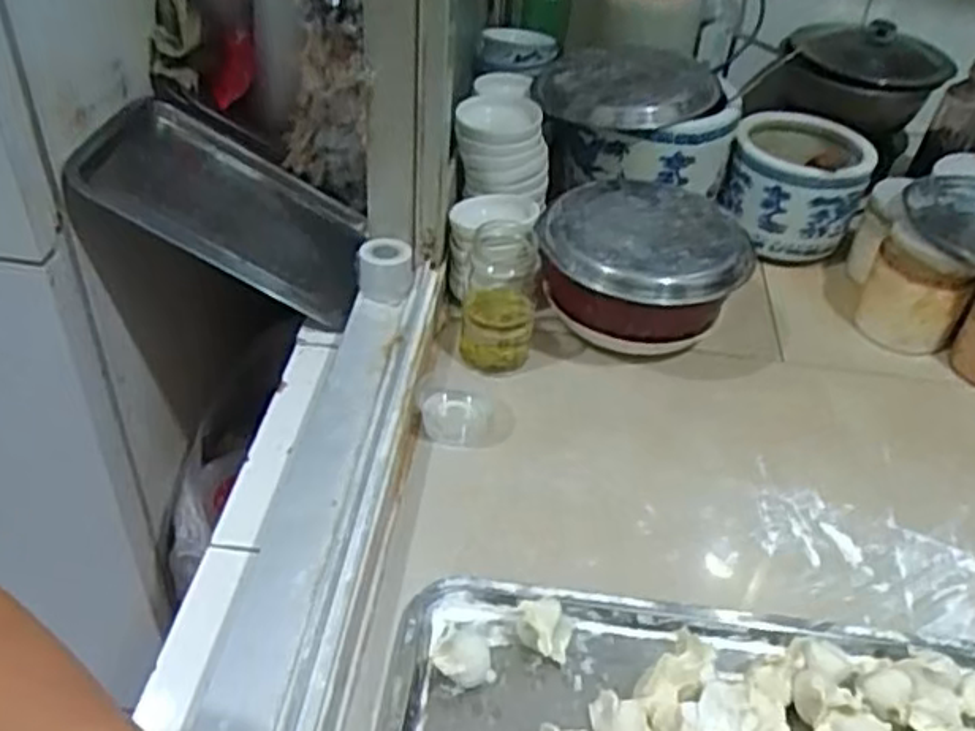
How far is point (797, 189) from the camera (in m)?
0.973
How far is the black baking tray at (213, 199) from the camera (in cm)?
91.2
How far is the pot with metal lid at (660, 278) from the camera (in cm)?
87.1
